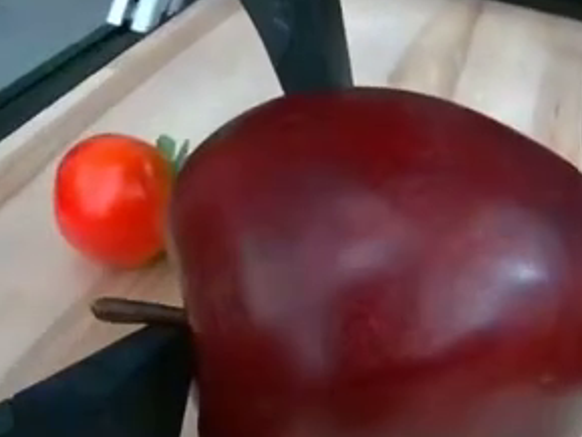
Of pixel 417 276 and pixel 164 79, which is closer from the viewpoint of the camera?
pixel 417 276

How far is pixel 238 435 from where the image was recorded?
87 mm

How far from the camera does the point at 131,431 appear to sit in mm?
86

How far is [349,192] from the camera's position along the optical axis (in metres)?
0.08

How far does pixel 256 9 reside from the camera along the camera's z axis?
0.414 feet

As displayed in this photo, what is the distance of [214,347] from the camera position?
0.282ft

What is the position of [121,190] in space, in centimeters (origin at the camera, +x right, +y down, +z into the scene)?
(-4.0, -0.7, 16.2)

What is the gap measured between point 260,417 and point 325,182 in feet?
0.10

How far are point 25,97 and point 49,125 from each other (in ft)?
0.07

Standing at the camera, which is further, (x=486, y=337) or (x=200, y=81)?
(x=200, y=81)

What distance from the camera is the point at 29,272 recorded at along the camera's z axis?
0.586 ft

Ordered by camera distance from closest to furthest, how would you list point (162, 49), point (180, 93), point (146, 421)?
point (146, 421)
point (180, 93)
point (162, 49)

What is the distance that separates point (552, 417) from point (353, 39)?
22.0 centimetres

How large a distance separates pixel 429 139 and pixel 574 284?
2.8 cm

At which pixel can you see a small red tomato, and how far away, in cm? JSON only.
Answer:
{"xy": [111, 200], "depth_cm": 16.1}

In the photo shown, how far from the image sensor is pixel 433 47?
0.28 metres

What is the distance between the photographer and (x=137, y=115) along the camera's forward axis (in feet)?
0.77

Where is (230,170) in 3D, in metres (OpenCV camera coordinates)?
(-0.008, -0.007, 0.091)
